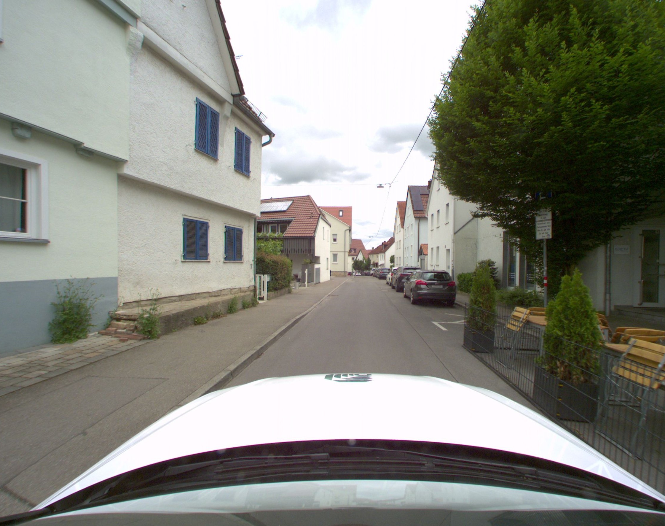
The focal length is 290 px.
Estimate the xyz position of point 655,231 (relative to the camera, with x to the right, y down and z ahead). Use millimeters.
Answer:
(8725, -843, 7431)

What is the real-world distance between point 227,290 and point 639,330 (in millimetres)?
8998

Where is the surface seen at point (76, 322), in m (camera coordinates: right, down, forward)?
(-4.42, 1.01, 5.14)

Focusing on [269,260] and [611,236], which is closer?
[611,236]

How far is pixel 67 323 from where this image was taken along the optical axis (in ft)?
16.4

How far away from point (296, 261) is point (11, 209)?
841 inches

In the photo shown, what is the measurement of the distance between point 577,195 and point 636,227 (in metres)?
3.33

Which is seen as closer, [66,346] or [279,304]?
[66,346]

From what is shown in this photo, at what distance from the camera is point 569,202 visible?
6.85 meters

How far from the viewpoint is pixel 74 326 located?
16.6 ft

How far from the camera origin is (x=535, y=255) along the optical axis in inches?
331

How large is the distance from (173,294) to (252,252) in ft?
11.8

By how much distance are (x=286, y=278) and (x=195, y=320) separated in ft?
25.7

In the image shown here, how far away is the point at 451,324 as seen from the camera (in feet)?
25.5

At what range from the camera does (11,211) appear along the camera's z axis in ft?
15.7

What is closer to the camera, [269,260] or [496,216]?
[496,216]

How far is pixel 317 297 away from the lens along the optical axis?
14.2 metres

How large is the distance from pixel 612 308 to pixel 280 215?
77.3 ft

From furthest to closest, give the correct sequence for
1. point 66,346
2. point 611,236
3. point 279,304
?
point 279,304 > point 611,236 > point 66,346

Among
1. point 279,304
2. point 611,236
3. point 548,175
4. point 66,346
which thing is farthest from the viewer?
point 279,304

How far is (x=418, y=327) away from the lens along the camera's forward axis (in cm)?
706

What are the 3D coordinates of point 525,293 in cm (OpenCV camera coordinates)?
(686, 109, 996)

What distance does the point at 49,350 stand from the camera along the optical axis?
182 inches
